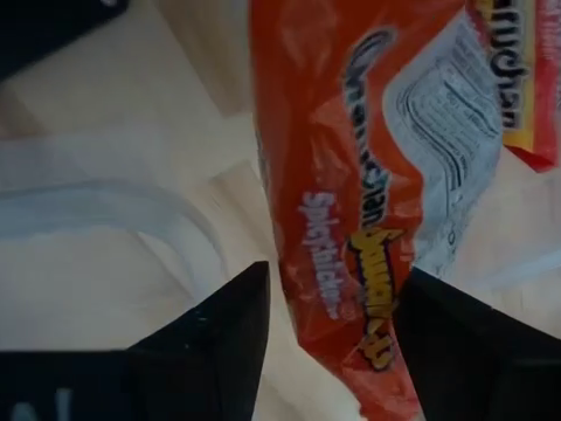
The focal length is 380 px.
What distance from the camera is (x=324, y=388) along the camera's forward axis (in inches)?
16.51

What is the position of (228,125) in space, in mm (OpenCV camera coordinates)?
(-35, -57, 257)

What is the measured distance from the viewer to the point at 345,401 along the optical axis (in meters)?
0.440

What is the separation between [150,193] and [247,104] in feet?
0.302

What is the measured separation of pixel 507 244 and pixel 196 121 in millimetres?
318

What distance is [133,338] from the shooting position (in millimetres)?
331

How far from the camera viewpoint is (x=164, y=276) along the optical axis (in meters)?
0.306

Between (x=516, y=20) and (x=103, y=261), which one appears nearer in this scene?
(x=516, y=20)

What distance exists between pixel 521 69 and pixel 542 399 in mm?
161

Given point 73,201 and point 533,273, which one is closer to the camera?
point 73,201

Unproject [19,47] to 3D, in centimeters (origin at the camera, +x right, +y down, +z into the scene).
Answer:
(-13.6, -8.5, 20.4)

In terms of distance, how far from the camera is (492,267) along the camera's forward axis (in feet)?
1.233

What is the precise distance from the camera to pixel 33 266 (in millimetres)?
280

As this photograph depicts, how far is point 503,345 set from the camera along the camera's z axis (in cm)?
5.8

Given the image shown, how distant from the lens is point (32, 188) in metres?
0.253

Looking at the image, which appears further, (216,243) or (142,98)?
(216,243)

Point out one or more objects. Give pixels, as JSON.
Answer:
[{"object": "orange Maruchan packet", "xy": [373, 176]}]

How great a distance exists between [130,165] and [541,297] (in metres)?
0.452
